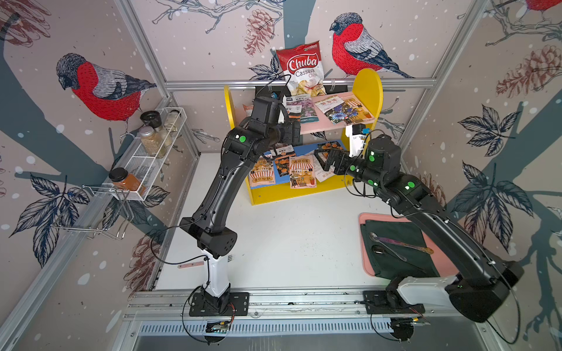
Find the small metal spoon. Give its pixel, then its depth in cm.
(403, 259), 83.8 cm
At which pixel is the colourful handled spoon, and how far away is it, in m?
(373, 236), 0.892 m
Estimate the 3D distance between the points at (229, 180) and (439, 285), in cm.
55.2
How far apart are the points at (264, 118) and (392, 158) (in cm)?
30.2
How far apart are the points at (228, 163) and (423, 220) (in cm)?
43.6
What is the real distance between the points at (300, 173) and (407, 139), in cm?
70.0
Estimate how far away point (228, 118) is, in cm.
64.5
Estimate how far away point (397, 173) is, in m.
0.511
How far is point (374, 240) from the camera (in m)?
0.885
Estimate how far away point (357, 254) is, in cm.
85.7
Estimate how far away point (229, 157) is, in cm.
47.9
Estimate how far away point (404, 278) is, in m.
0.663
